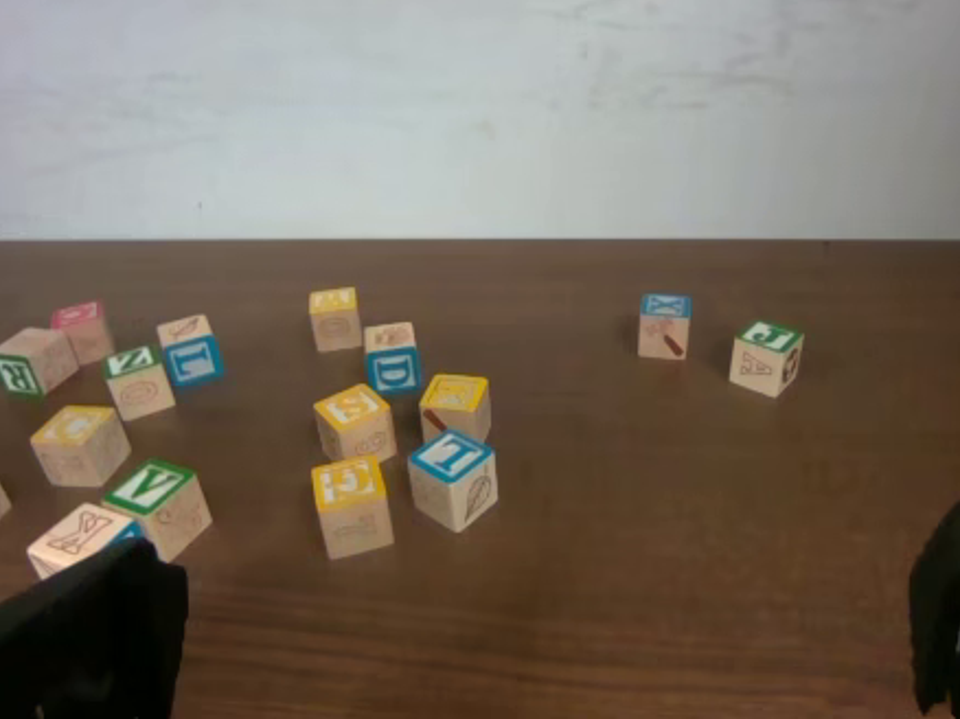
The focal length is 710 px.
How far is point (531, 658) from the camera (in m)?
0.272
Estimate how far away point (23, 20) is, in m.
0.575
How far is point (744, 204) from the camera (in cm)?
60.1
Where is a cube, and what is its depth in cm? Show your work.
Pixel: (158, 498)
Edges: (134, 473), (196, 535)
Size in pixels = √((196 − 134)² + (535 − 473)²) = 88 px
Actual size ≈ 4.0 cm
Distance from the camera = focal length × actual size / size in pixels = 710 × 4.0 / 88 = 32.3 cm
